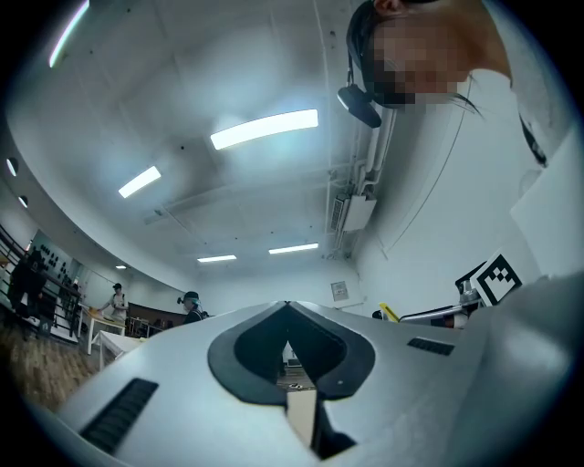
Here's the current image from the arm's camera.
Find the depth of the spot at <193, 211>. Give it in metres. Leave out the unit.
2.74

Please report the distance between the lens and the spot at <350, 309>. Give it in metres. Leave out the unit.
3.63

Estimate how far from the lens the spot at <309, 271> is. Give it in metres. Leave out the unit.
4.47

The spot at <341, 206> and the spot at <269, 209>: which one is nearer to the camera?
spot at <341, 206>

